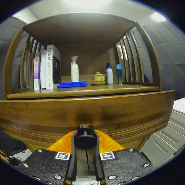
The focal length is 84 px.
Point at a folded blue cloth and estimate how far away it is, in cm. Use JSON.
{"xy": [73, 84], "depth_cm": 39.8}
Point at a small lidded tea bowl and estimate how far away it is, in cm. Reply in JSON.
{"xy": [98, 78], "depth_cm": 42.6}
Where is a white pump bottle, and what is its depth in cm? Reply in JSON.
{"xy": [74, 69], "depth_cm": 42.6}
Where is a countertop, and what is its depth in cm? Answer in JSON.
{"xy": [83, 91], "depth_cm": 19.7}
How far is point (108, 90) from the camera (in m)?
0.198
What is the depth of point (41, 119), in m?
0.148
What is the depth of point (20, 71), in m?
0.274
